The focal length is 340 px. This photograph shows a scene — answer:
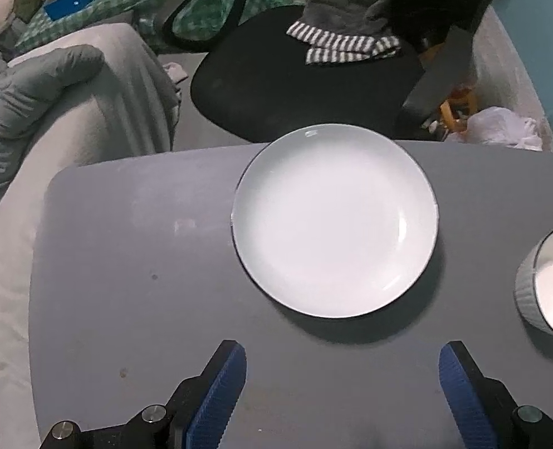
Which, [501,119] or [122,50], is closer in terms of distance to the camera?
[501,119]

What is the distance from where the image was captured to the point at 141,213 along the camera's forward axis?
0.357 meters

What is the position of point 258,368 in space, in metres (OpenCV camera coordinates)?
(-0.020, 0.130, 0.293)

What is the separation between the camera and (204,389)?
8.5cm

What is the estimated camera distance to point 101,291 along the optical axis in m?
0.335

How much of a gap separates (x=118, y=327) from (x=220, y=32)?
71.5 centimetres

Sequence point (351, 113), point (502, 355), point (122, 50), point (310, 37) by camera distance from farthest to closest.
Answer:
point (122, 50), point (310, 37), point (351, 113), point (502, 355)

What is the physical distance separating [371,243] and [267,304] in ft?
0.371

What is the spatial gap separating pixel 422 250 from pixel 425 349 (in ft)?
0.313

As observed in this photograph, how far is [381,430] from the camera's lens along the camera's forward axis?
26.0 cm

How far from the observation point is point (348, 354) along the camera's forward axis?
0.942 ft

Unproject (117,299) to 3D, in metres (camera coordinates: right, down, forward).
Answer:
(-0.171, 0.074, 0.330)

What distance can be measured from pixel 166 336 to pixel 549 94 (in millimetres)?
944

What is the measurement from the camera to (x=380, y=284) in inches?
11.43

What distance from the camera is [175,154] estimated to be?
0.376 meters

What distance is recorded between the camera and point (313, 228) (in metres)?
0.320

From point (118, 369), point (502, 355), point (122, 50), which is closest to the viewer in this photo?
point (502, 355)

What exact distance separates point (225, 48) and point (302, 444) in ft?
2.529

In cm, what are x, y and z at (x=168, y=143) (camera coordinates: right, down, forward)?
(-40.0, -29.6, 118.5)

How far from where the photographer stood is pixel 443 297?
0.956 ft

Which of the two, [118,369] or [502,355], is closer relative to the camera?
[502,355]

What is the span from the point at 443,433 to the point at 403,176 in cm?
25.0

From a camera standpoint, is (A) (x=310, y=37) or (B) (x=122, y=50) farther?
(B) (x=122, y=50)
